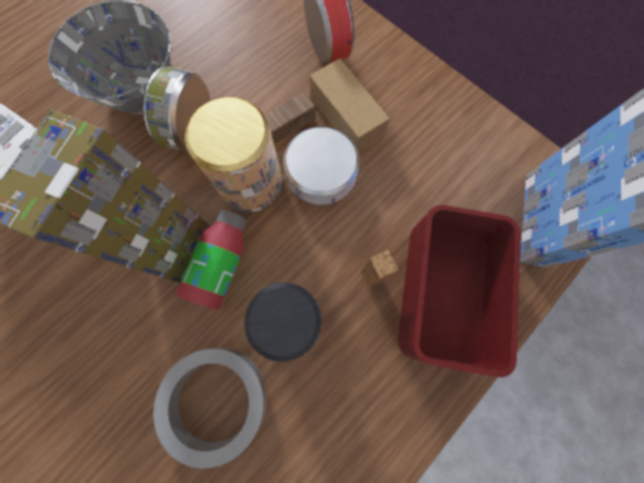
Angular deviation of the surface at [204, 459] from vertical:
90°
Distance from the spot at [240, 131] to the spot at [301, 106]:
13.0 cm
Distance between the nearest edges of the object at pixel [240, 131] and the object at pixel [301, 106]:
2.2 cm
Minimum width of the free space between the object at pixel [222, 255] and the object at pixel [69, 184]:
0.5 cm
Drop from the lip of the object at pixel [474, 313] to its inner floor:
5.5 cm
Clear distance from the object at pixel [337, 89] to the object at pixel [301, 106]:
1.2 cm
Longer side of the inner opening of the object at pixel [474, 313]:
14.0 cm
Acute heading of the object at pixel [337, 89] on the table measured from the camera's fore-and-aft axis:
35°
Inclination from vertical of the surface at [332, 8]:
61°
